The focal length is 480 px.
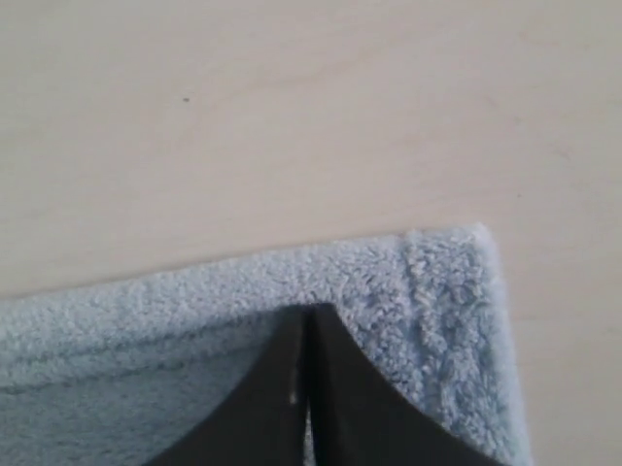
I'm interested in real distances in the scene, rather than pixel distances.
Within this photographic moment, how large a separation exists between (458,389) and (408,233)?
1.55 inches

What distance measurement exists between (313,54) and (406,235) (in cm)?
5.8

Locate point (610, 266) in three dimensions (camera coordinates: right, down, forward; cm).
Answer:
(7.4, 1.3, 11.8)

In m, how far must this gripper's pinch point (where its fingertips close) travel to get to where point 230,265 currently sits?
0.03

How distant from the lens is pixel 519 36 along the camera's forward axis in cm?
13.1

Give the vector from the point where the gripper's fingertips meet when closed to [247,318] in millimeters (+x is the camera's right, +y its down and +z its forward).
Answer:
(-15, -5, 3)

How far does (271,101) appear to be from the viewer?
135mm

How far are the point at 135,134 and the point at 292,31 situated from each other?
5.4 cm

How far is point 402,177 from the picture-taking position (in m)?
0.13

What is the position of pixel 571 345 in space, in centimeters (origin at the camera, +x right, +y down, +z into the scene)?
(6.3, 3.2, 11.6)

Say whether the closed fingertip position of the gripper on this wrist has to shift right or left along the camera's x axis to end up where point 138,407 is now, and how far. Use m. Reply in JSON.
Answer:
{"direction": "left", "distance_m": 0.043}

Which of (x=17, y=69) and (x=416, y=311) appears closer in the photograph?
(x=416, y=311)

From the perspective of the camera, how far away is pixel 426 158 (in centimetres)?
12.8

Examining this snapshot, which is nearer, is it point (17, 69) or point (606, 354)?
point (606, 354)

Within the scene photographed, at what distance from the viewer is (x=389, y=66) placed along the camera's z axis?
0.438ft

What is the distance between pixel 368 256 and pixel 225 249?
0.04 m

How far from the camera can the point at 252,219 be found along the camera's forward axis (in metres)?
0.13

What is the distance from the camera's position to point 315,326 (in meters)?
0.10

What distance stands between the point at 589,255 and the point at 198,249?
9.9cm

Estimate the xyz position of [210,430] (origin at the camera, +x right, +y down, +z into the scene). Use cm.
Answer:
(-1.4, 3.0, 6.7)

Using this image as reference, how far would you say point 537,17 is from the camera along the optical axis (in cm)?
13.1

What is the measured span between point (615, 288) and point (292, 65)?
0.333ft

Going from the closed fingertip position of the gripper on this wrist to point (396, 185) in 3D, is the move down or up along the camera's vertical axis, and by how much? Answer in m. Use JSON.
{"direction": "up", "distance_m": 0.039}

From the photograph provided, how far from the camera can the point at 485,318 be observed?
11.7 cm
